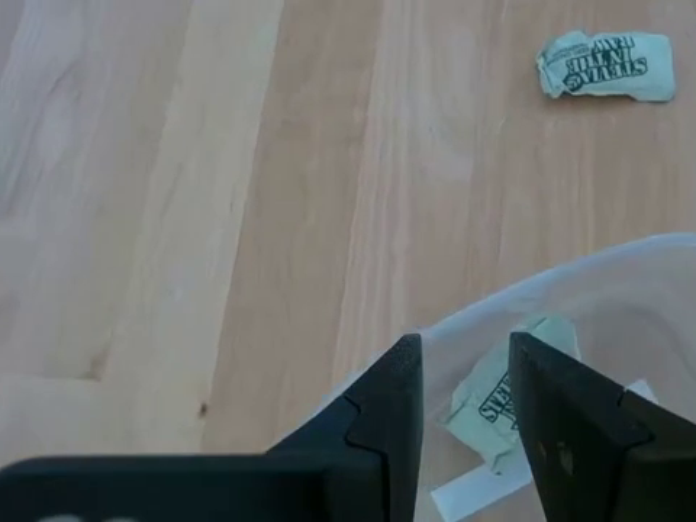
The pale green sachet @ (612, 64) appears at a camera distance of 7.3 inches.
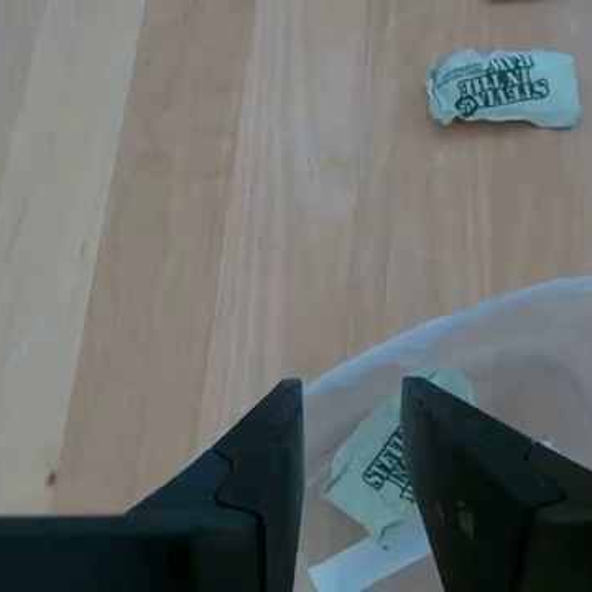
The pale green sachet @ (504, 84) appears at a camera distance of 7.4 inches.
